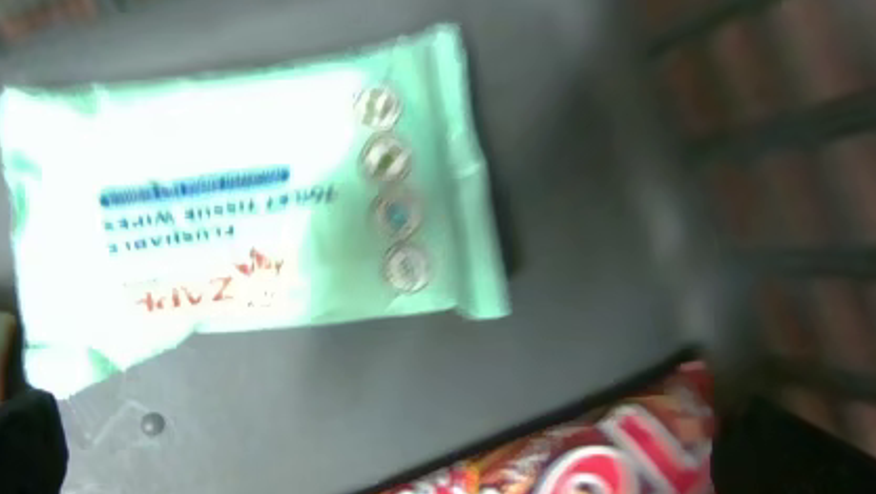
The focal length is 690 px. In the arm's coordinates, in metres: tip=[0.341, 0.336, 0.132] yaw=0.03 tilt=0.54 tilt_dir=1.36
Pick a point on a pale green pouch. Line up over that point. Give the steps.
Pale green pouch: at (248, 200)
Spot straight below the gripper: (327, 328)
Gap right in the image: about -0.023 m
Gap up in the image: about 0.037 m
Image right, in the arm's axes = (cos(yaw), sin(yaw)) = (cos(0.03), sin(0.03)) = (1.000, 0.030)
Image up, in the arm's axes = (-sin(yaw), cos(yaw)) = (-0.030, 1.000)
Move = gap right * image right + gap up * image up = -0.023 * (1.000, 0.030) + 0.037 * (-0.030, 1.000) = (-0.024, 0.036) m
Target = tip + move = (0.341, 0.336) + (-0.024, 0.036) = (0.317, 0.372) m
Length of the move = sqrt((-0.024)^2 + 0.036^2) = 0.043 m
Lined up before moving (within 0.02 m)? 0.043 >= 0.02, so no
